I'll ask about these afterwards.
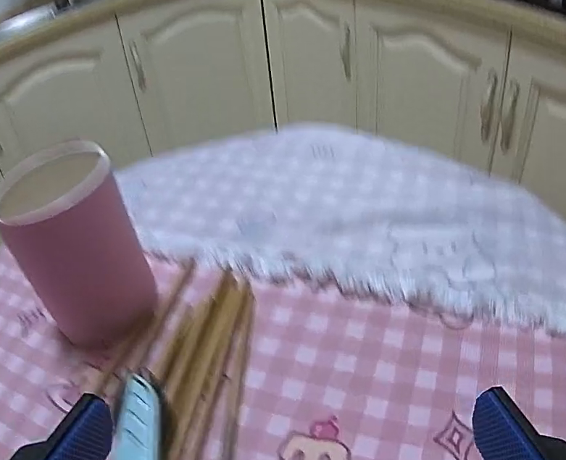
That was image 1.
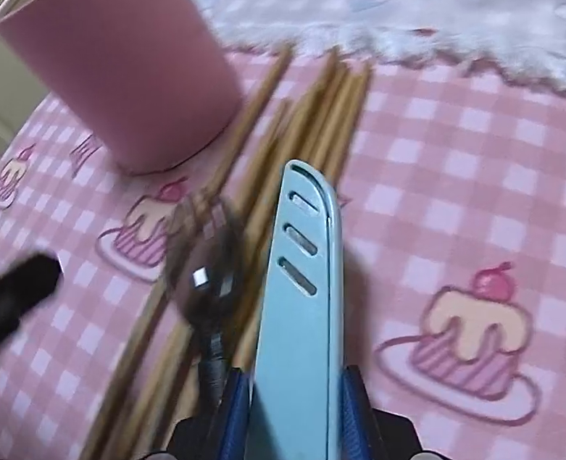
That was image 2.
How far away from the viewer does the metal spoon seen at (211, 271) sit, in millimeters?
150
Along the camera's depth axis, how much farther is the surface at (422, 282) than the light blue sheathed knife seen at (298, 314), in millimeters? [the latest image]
23
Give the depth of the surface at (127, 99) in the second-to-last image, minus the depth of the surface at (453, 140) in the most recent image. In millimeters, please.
994
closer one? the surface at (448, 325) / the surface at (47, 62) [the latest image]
surface at (448, 325)
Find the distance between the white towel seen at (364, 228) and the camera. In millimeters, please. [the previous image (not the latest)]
339
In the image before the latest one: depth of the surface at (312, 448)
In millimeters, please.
214
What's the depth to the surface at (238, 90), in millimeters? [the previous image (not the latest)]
1357
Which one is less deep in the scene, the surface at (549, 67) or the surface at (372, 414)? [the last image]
surface at (372, 414)
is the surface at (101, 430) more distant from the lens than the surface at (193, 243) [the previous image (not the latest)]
no
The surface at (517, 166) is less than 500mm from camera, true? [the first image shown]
no
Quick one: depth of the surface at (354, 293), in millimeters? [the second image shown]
154
